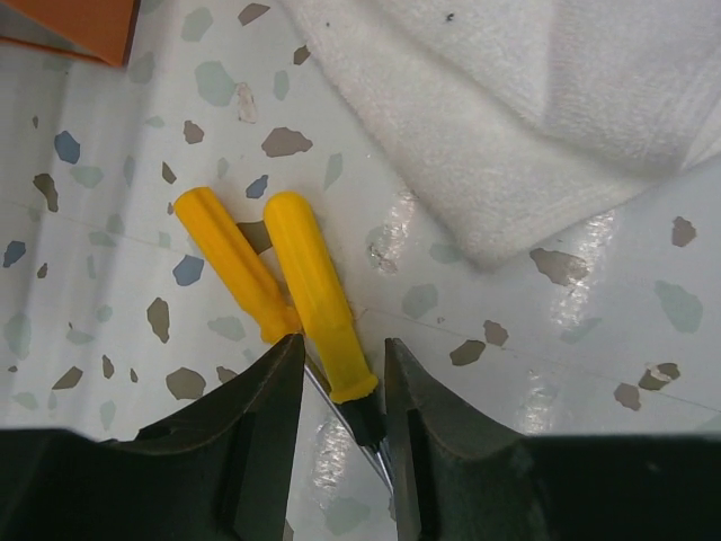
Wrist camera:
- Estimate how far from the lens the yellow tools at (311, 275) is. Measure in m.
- approx. 0.160 meters
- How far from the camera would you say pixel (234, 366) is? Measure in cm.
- approx. 18.5 centimeters
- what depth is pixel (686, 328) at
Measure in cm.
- approx. 15.2 centimeters
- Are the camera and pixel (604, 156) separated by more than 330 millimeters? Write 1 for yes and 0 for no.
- 0
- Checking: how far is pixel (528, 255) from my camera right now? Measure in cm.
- approx. 16.1 centimeters
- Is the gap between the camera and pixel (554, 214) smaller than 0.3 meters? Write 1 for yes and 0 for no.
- 1
